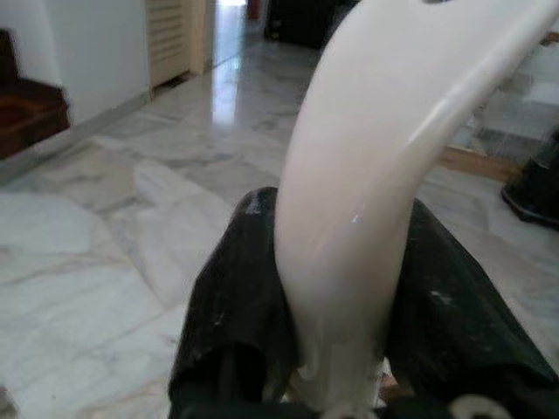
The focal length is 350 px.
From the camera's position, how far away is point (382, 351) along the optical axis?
0.224 feet

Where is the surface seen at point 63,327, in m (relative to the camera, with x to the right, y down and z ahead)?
(-0.502, 0.286, 0.818)

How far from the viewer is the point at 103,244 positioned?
1.026 metres

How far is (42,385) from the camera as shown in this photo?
73.5 centimetres

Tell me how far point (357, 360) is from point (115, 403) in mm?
841

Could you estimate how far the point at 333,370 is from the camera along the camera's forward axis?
0.066m

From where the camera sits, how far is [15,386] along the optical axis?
72.9 centimetres

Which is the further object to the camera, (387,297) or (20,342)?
(20,342)

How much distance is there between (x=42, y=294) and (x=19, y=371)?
182 millimetres

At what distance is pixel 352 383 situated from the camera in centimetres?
6.8

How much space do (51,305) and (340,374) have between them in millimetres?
990

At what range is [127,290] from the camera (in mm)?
917

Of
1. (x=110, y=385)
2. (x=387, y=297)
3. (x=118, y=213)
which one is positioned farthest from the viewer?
(x=118, y=213)

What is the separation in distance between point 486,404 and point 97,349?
90.4 cm

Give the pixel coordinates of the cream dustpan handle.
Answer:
[367, 175]

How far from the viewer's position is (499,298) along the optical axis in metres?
0.062

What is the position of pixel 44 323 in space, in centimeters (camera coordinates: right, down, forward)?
(-54.7, 27.6, 81.9)
